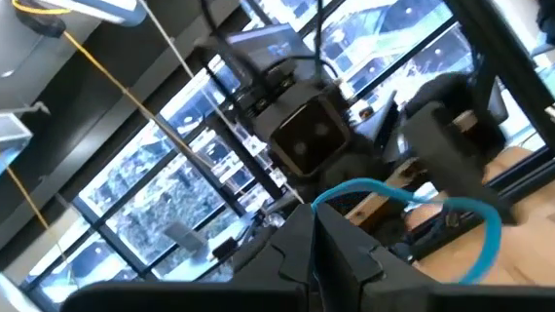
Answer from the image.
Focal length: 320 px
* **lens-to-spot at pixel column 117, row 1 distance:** 1.7m.
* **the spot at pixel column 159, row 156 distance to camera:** 3.5m.
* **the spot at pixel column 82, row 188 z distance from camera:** 3.6m.
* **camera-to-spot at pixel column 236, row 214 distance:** 3.6m.
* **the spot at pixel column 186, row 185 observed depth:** 3.6m.
